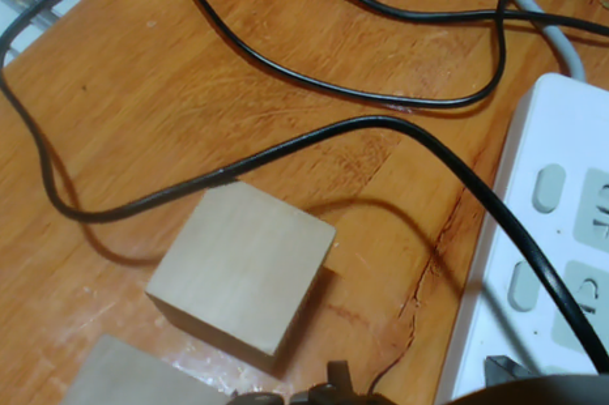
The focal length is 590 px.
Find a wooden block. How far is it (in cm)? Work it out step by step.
Position in the image: (239, 265)
Endpoints: (176, 237), (305, 302)
Apparent span = sqrt((305 - 176)^2 + (302 - 237)^2) = 144 px
Real span: about 4.9 cm
Depth = focal length * real span / apparent span = 590 * 4.9 / 144 = 20.1 cm
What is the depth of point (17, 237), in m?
0.25
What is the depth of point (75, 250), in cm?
24.7
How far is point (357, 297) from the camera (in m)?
0.25
